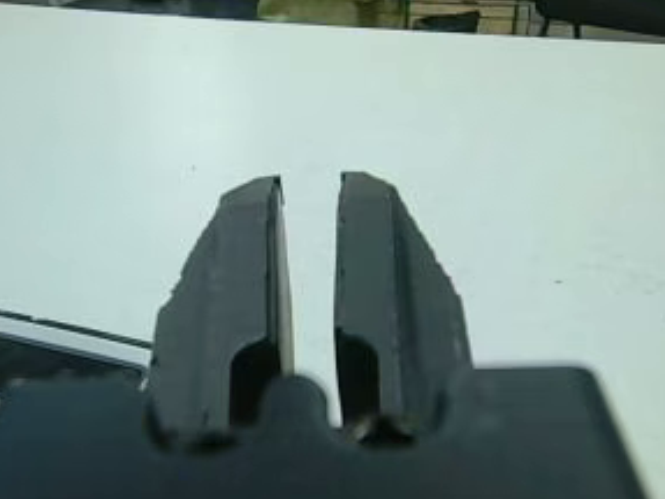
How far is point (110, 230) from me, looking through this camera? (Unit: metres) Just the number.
0.366
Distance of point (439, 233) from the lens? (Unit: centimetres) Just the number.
35.7
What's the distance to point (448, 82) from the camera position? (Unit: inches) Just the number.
21.9
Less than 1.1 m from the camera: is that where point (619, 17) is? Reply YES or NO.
NO
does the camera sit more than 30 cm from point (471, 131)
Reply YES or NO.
YES
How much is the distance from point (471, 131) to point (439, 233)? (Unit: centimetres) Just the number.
13.9
